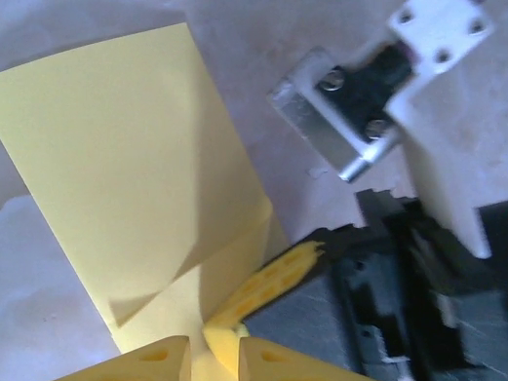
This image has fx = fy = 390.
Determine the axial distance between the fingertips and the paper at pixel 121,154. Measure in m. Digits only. 0.085
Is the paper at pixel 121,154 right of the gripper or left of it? left
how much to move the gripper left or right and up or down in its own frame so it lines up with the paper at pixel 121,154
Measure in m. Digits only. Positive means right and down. (-0.039, -0.025)
